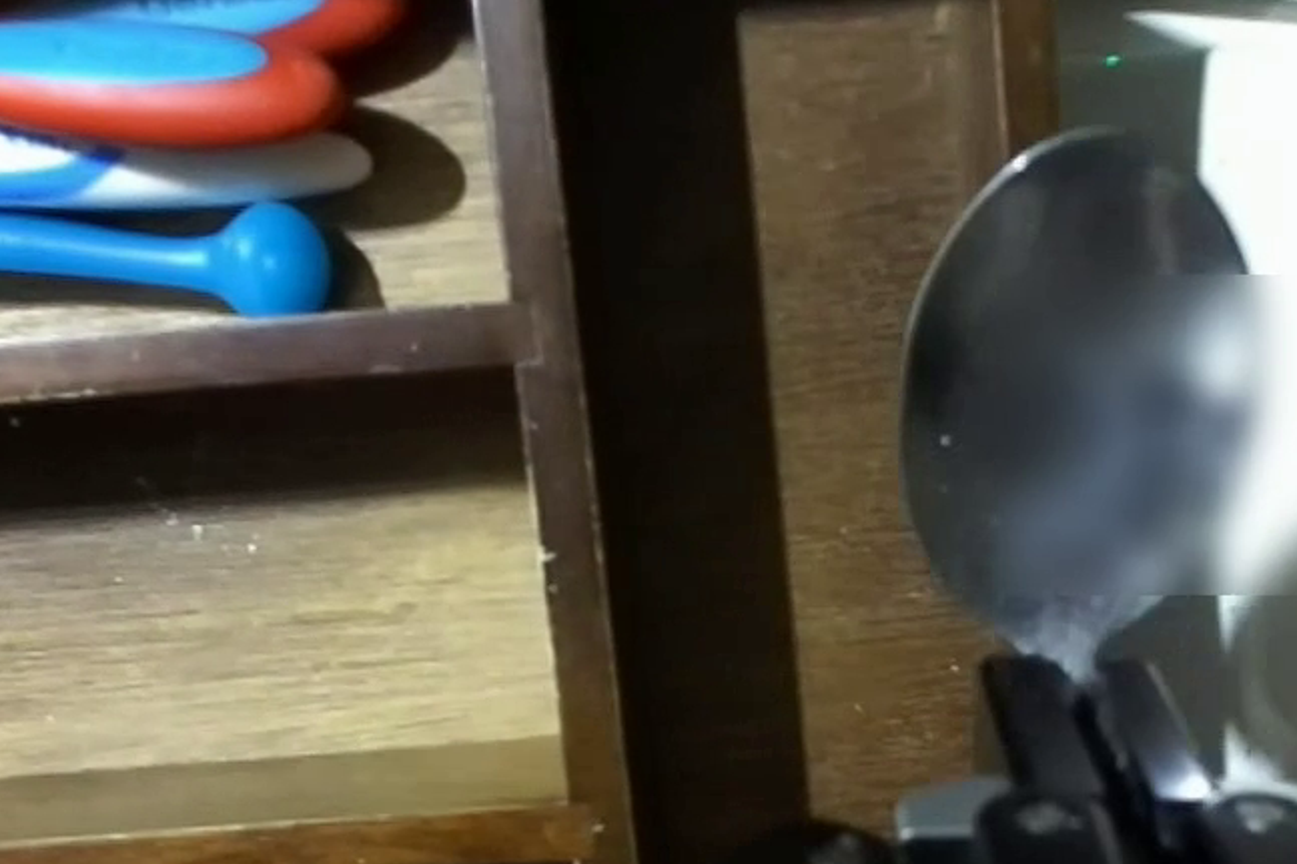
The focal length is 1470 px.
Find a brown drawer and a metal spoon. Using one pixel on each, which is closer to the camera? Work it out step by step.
Brown drawer: pixel (1013, 13), depth ≈ 19.9 cm
Metal spoon: pixel (1083, 393), depth ≈ 17.2 cm
Compare the depths: 17.2 < 19.9
Closer: metal spoon
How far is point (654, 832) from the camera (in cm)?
23.7
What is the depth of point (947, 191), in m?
0.242
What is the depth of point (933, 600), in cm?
25.2
